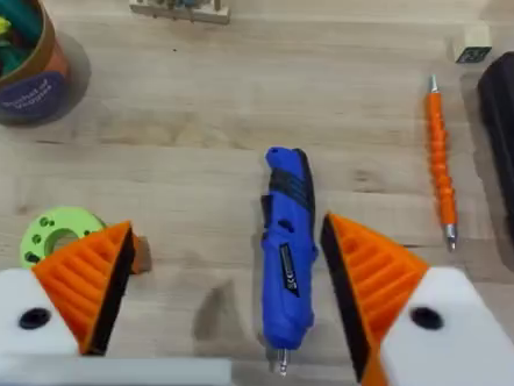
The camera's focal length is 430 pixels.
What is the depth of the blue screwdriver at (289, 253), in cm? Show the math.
Physical size ≈ 20.0 cm
Edges: (289, 149), (289, 350)
Size in the image = 350 − 149 = 201 px
Depth = focal length × physical size ÷ size in the image = 430 × 20.0 ÷ 201 = 42.8 cm
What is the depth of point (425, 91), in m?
0.506
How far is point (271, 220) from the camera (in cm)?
42.6
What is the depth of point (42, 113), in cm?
49.7
